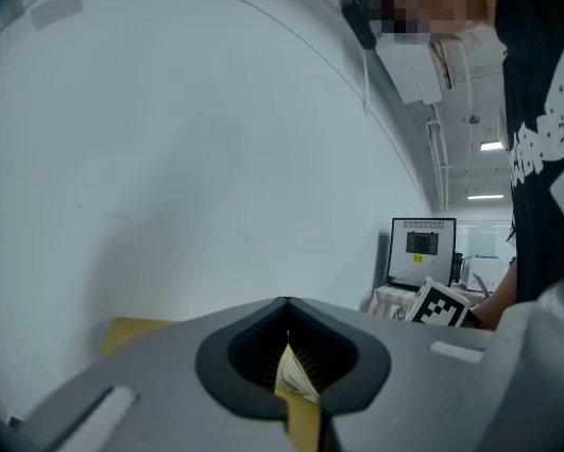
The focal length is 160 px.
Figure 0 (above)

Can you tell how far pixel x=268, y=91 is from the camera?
About 19.4 inches

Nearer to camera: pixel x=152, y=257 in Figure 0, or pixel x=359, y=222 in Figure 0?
Pixel x=152, y=257 in Figure 0

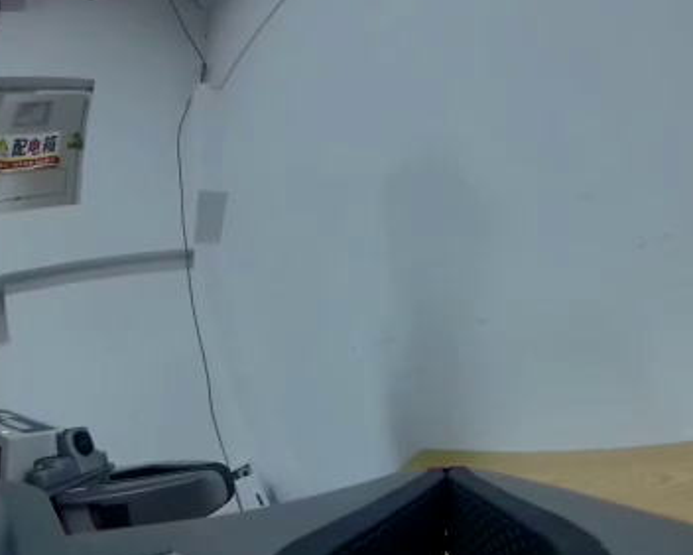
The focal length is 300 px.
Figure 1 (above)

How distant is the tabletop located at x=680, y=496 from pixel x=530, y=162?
About 19.0 inches

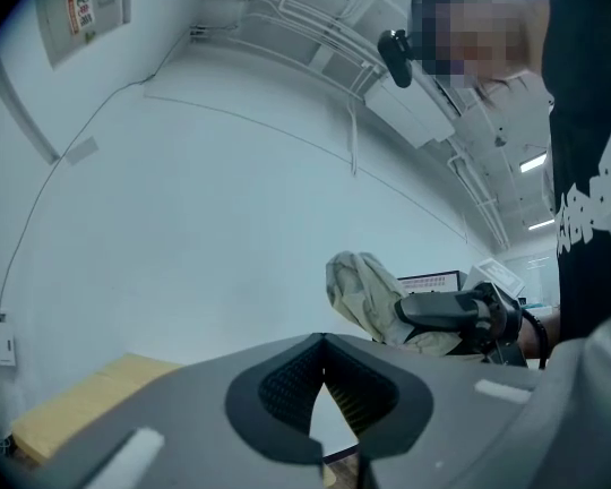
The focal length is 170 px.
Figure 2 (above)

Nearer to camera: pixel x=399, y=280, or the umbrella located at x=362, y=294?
The umbrella located at x=362, y=294

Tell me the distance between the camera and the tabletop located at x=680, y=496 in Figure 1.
About 5.1 inches

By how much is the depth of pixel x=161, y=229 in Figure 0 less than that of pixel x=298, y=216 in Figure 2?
23.5 inches

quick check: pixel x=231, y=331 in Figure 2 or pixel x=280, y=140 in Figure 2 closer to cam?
Pixel x=231, y=331 in Figure 2

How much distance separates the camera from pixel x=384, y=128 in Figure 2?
About 69.9 inches

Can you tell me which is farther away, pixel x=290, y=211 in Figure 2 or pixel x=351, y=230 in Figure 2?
Pixel x=351, y=230 in Figure 2

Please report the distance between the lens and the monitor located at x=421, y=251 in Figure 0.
About 31.2 inches

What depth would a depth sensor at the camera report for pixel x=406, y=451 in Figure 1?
About 22.8 inches

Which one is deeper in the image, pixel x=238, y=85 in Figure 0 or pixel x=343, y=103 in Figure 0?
Pixel x=343, y=103 in Figure 0

